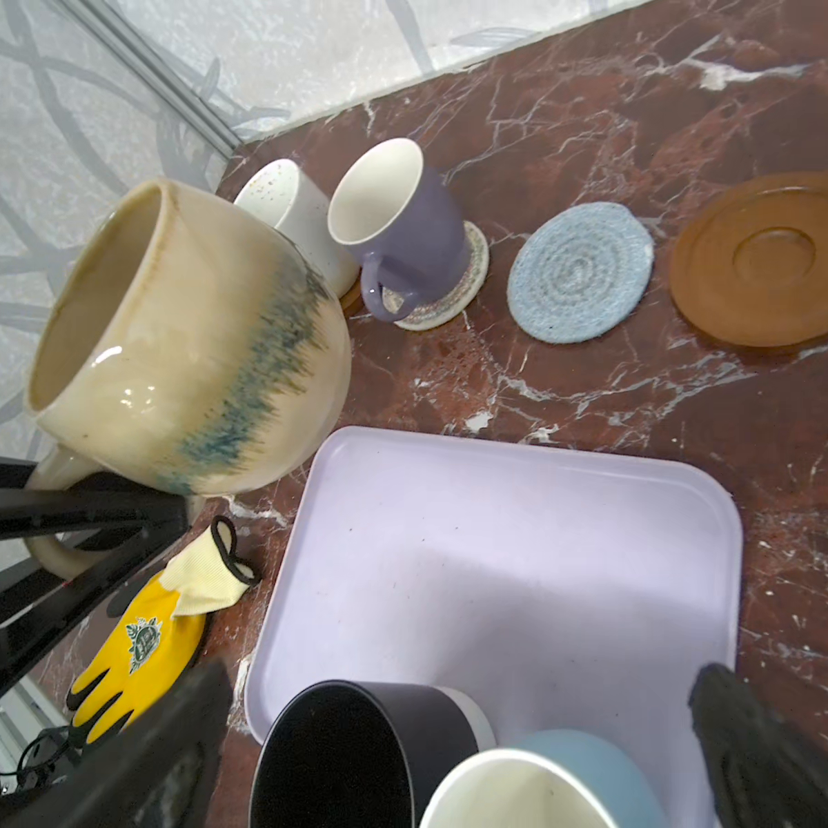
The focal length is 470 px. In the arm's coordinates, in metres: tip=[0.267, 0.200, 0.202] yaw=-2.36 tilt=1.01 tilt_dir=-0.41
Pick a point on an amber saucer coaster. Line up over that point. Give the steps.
Amber saucer coaster: at (782, 259)
Going straight down, the gripper lands at: (630, 661)
Offset right in the picture ≈ 0.118 m
Offset up in the picture ≈ 0.197 m
Picture right, in the arm's axes = (cos(yaw), sin(yaw)) = (cos(-2.36), sin(-2.36)) = (-0.710, -0.704)
Picture up, in the arm's axes = (-sin(yaw), cos(yaw)) = (0.704, -0.710)
Move = offset right × picture right + offset up × picture up = 0.118 × (-0.710, -0.704) + 0.197 × (0.704, -0.710) = (0.055, -0.223) m
New position = tip + move = (0.267, 0.200) + (0.055, -0.223) = (0.322, -0.023) m
Distance to move = √(0.055² + (-0.223)²) = 0.230 m
Lined up already (within 0.02 m)? 0.230 ≥ 0.02, so no
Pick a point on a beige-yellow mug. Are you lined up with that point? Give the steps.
Beige-yellow mug: at (188, 337)
Going straight down, the gripper lands at: (630, 661)
Offset right in the picture ≈ -0.067 m
Offset up in the picture ≈ 0.082 m
Picture right, in the arm's axes = (cos(yaw), sin(yaw)) = (cos(-2.36), sin(-2.36)) = (-0.710, -0.704)
Picture up, in the arm's axes = (-sin(yaw), cos(yaw)) = (0.704, -0.710)
Move = offset right × picture right + offset up × picture up = -0.067 × (-0.710, -0.704) + 0.082 × (0.704, -0.710) = (0.105, -0.011) m
New position = tip + move = (0.267, 0.200) + (0.105, -0.011) = (0.372, 0.189) m
Distance to move = √(0.105² + (-0.011)²) = 0.106 m
Lined up (within 0.02 m)? 0.106 ≥ 0.02, so no
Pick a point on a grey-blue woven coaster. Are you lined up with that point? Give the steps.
Grey-blue woven coaster: at (579, 272)
Going straight down, the gripper lands at: (630, 661)
Offset right in the picture ≈ 0.005 m (measured parallel to the ground, though from here the point appears left of the landing spot)
Offset up in the picture ≈ 0.235 m
Picture right, in the arm's axes = (cos(yaw), sin(yaw)) = (cos(-2.36), sin(-2.36)) = (-0.710, -0.704)
Picture up, in the arm's axes = (-sin(yaw), cos(yaw)) = (0.704, -0.710)
Move = offset right × picture right + offset up × picture up = 0.005 × (-0.710, -0.704) + 0.235 × (0.704, -0.710) = (0.162, -0.170) m
New position = tip + move = (0.267, 0.200) + (0.162, -0.170) = (0.429, 0.030) m
Distance to move = √(0.162² + (-0.170)²) = 0.235 m
Lined up (within 0.02 m)? 0.235 ≥ 0.02, so no
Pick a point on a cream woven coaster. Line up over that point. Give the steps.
Cream woven coaster: at (454, 301)
Going straight down, the gripper lands at: (630, 661)
Offset right in the picture ≈ -0.097 m
Offset up in the picture ≈ 0.250 m
Picture right, in the arm's axes = (cos(yaw), sin(yaw)) = (cos(-2.36), sin(-2.36)) = (-0.710, -0.704)
Picture up, in the arm's axes = (-sin(yaw), cos(yaw)) = (0.704, -0.710)
Move = offset right × picture right + offset up × picture up = -0.097 × (-0.710, -0.704) + 0.250 × (0.704, -0.710) = (0.245, -0.109) m
New position = tip + move = (0.267, 0.200) + (0.245, -0.109) = (0.512, 0.091) m
Distance to move = √(0.245² + (-0.109)²) = 0.268 m
Lined up already (within 0.02 m)? 0.268 ≥ 0.02, so no
